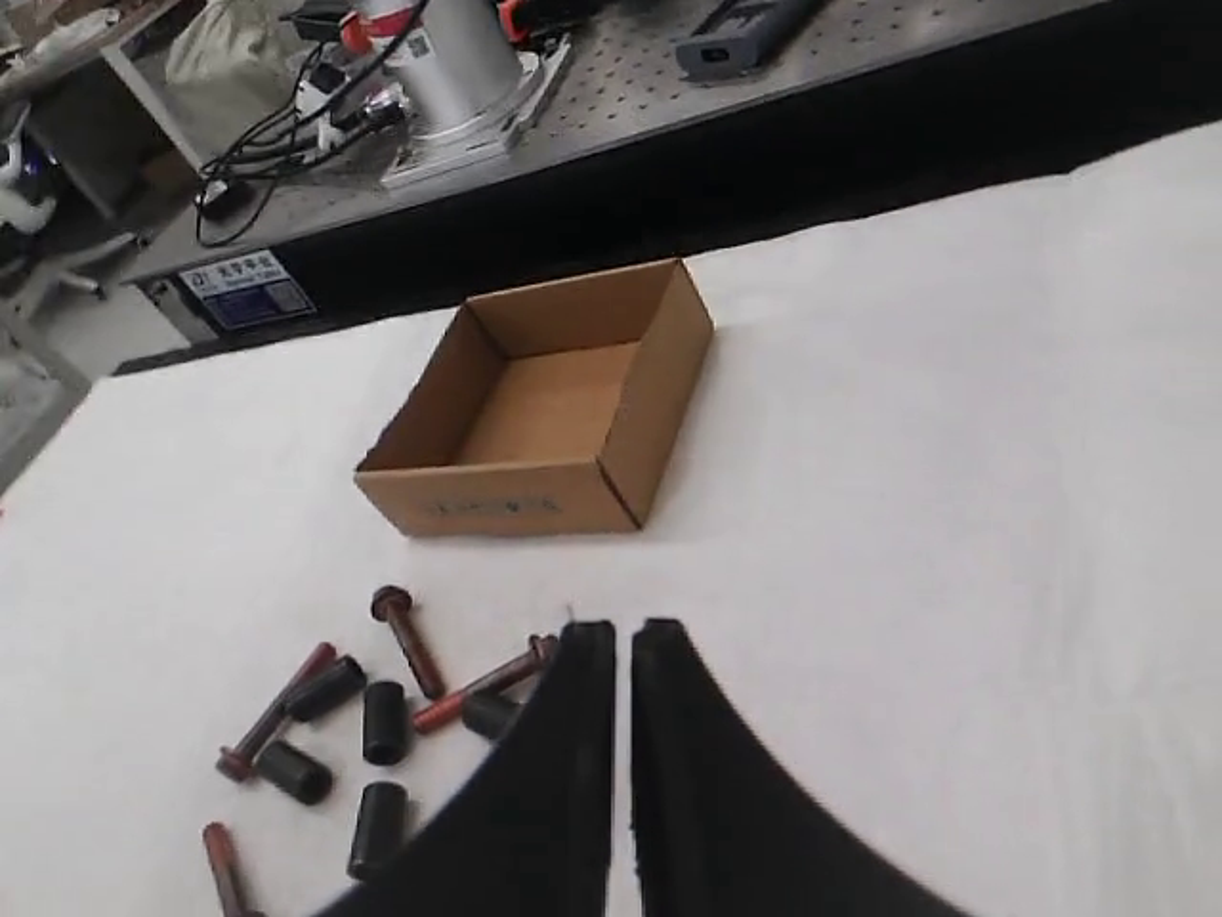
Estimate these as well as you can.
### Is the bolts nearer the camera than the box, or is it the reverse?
the bolts

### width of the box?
about 16.4 centimetres

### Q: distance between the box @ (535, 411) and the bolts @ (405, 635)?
about 15.6 centimetres

